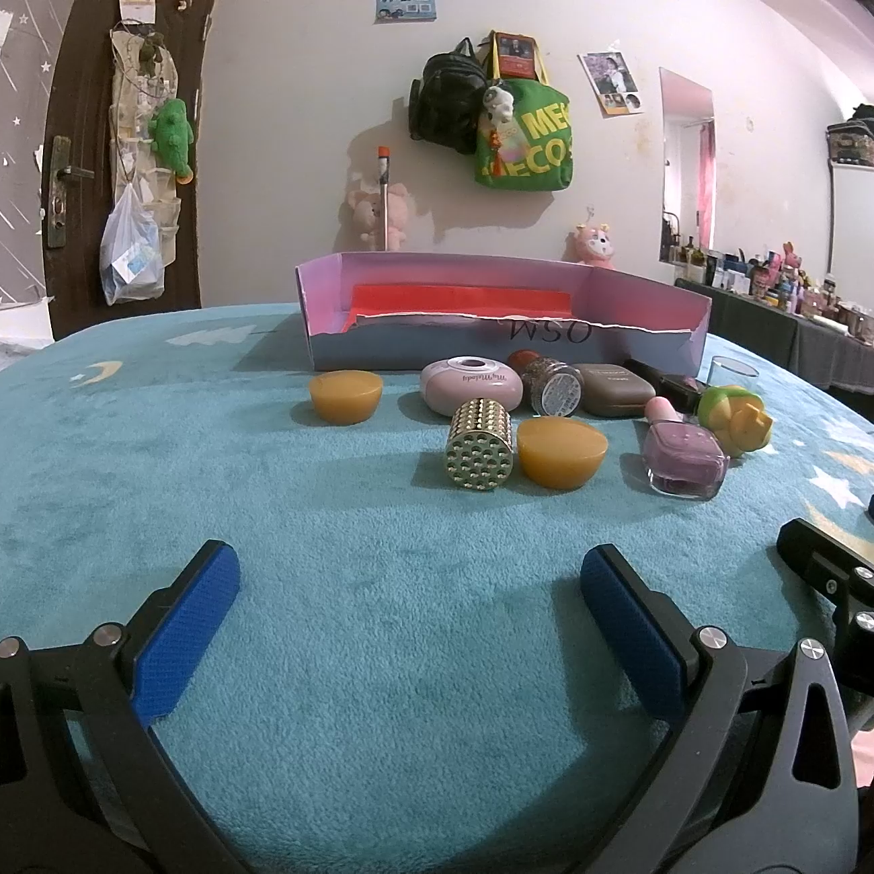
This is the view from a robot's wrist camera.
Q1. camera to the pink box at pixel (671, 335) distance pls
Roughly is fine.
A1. roughly 10 inches

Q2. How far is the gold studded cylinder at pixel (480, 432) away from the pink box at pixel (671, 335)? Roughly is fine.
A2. roughly 8 inches

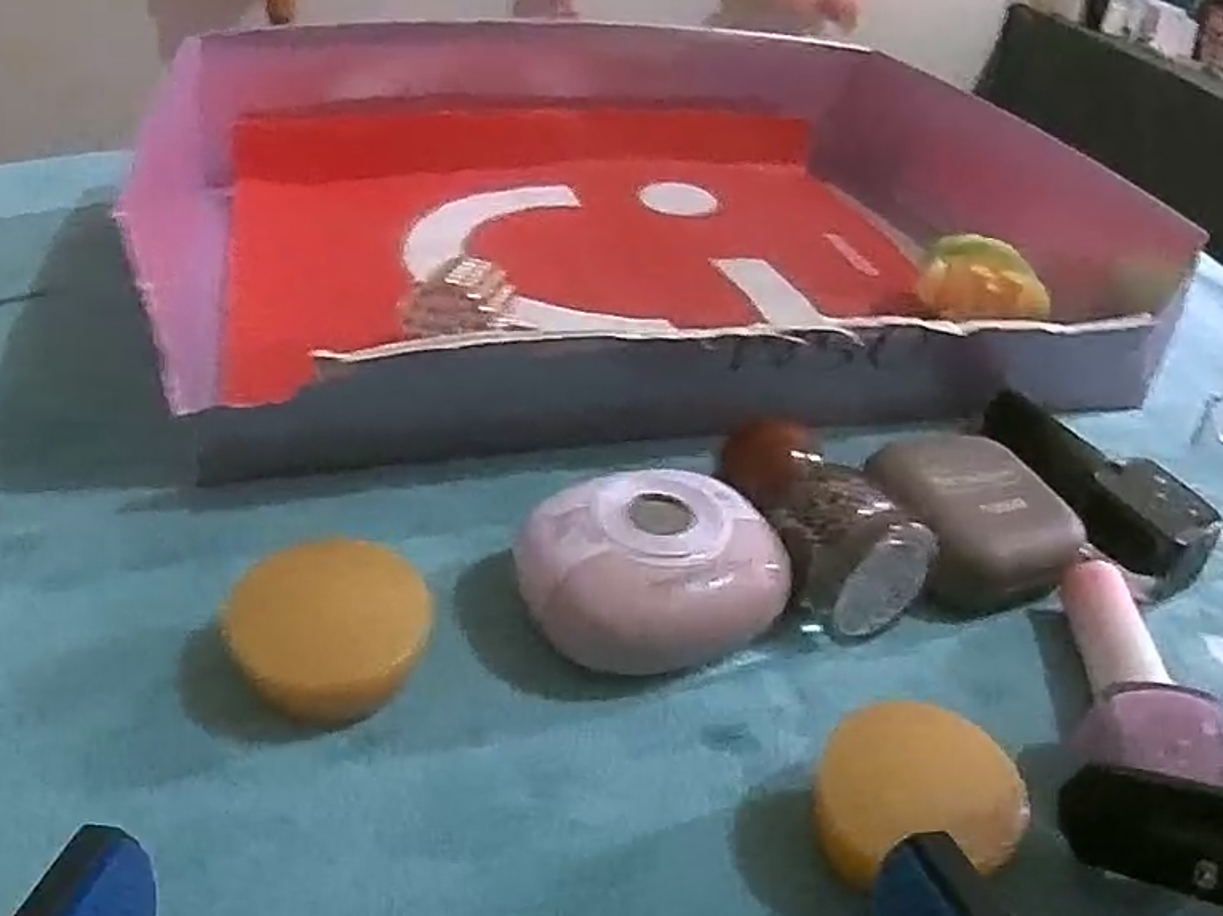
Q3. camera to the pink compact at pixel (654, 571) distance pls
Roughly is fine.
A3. roughly 7 inches

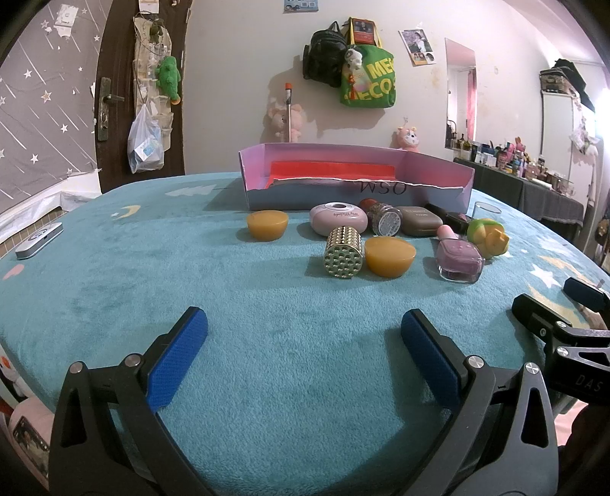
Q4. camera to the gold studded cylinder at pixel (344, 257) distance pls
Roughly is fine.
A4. roughly 6 inches

